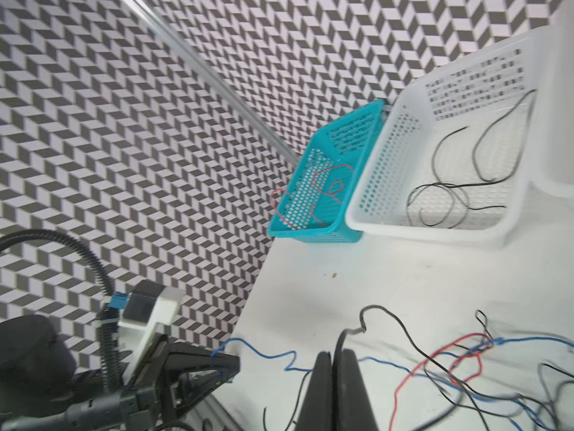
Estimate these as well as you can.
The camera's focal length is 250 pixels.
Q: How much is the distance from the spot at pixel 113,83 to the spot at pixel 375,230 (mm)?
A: 705 mm
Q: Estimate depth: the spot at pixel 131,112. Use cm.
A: 69.3 cm
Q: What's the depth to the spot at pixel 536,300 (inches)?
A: 10.0 in
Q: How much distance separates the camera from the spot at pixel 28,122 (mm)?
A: 593 mm
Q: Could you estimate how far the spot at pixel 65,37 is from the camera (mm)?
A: 634 mm
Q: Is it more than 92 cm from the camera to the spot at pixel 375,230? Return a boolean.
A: false
